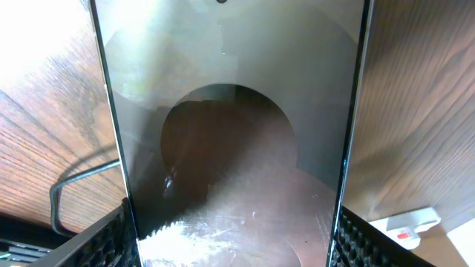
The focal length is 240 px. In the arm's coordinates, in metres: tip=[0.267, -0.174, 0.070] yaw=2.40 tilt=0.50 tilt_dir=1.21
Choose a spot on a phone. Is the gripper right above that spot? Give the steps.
Phone: pixel (233, 71)
Spot straight below the gripper: (237, 218)
Error right in the image ≈ 0.004 m
Error up in the image ≈ 0.050 m
Image right, in the arm's axes = (cos(yaw), sin(yaw)) = (cos(2.40), sin(2.40)) = (-0.737, 0.675)
Image up, in the arm's axes = (-sin(yaw), cos(yaw)) = (-0.675, -0.737)
Move = error right × image right + error up × image up = 0.004 × (-0.737, 0.675) + 0.050 × (-0.675, -0.737) = (-0.037, -0.034) m
Goal = tip + move = (0.267, -0.174) + (-0.037, -0.034) = (0.230, -0.208) m
Length of the move = √((-0.037)² + (-0.034)²) = 0.050 m
Lined up (within 0.02 m)? 0.050 ≥ 0.02, so no
